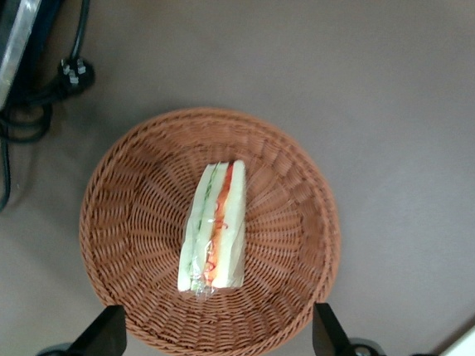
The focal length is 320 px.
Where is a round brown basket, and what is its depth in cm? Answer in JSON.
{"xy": [135, 200], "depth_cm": 39.9}
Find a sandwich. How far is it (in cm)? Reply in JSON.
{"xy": [215, 226], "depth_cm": 31.2}
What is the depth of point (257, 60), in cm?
37.7
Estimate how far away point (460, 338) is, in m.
0.422
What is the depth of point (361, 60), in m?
0.372
